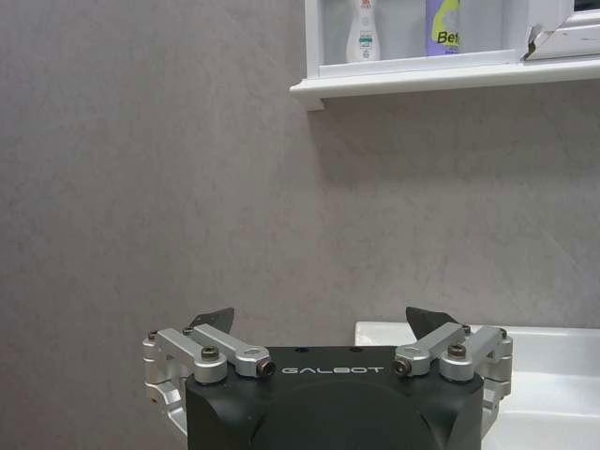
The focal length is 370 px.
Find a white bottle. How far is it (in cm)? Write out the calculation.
Position in the image: (361, 49)
Edges: (350, 31), (376, 31)
Apparent size = 376 − 350 = 26 px
True size ≈ 3.7 cm
Depth = focal length × true size ÷ apparent size = 370 × 3.7 ÷ 26 = 52.7 cm
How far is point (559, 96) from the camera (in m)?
0.54
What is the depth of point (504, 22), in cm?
52.4
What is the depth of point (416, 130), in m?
0.58
